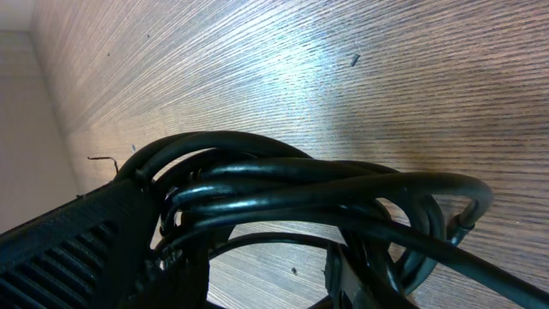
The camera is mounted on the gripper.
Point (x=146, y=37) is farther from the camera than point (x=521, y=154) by 184mm.
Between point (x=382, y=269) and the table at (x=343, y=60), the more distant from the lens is the table at (x=343, y=60).
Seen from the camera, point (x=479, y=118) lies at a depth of 118mm.
